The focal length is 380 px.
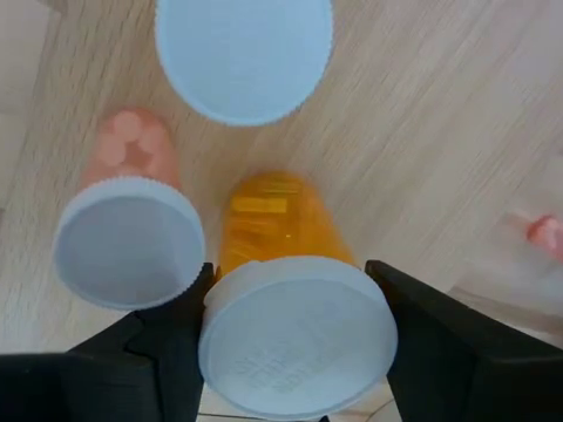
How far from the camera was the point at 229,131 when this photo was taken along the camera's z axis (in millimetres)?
122

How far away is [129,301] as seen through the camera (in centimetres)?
6.7

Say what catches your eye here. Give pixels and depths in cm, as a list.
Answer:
- pink bottle [128, 201]: 5.9 cm

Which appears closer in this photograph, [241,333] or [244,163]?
[241,333]

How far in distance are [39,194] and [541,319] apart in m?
0.396

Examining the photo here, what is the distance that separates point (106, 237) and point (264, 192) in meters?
0.070

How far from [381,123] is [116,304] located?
4.31 inches

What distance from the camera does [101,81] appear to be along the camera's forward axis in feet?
0.337

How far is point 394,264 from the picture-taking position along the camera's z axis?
0.592 feet

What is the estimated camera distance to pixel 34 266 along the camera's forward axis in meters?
0.124

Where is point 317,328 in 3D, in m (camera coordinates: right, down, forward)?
(0.007, 0.025, 0.080)

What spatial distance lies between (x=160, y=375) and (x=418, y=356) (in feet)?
0.168

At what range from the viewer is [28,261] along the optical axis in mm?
122

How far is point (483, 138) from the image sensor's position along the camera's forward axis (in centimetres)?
15.8

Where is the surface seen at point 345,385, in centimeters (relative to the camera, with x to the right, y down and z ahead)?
(1.4, 3.9, 8.7)

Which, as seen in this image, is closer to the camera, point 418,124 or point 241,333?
point 241,333

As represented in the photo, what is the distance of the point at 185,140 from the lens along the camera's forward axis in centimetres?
12.0

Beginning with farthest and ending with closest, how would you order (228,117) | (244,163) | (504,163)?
(504,163)
(244,163)
(228,117)
